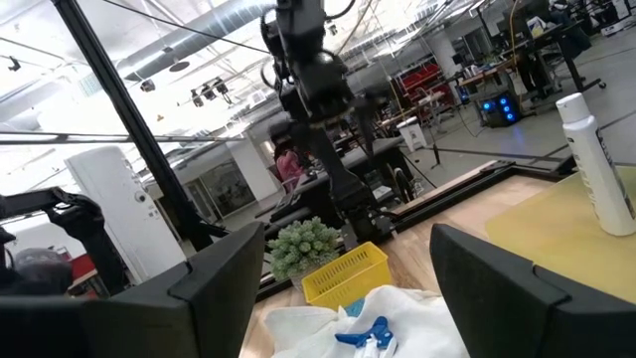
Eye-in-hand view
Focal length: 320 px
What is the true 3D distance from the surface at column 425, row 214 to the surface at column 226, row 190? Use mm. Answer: 4436 mm
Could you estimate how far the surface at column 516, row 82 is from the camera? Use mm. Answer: 4401 mm
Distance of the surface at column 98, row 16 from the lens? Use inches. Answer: 118.5 in
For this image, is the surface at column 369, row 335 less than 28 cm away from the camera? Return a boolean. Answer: false
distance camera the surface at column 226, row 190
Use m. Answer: 4.872 m
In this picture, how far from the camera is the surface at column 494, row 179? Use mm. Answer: 747 mm
